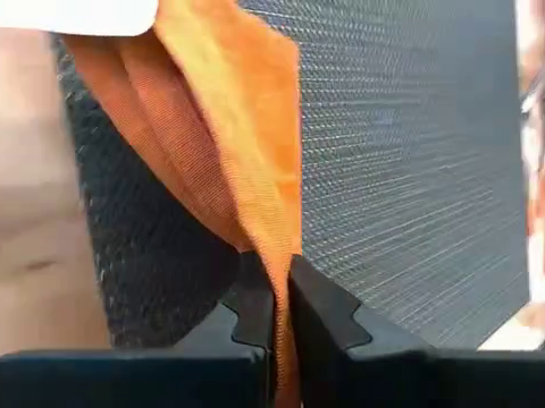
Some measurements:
Question: For the log: distance between the napkin at pixel <273, 266> and the surface at <309, 381>? Roughly is fine.
Answer: 1 inch

Question: I want the one farther from the camera, the surface at <144, 341> or the napkin at pixel <273, 266>.
Answer: the surface at <144, 341>

Question: The surface at <493, 239> is how far from the surface at <144, 341>? Roughly is fine.
Answer: 15 inches

Question: what depth is the surface at <537, 66> at
Roughly is fine.
Answer: 20 inches

Question: What's the camera depth reading for the surface at <521, 228>? Roughly is fine.
Answer: 19 inches

Question: Is the surface at <427, 188> further back in the scene than the surface at <493, 239>? (Y/N)
Answer: N

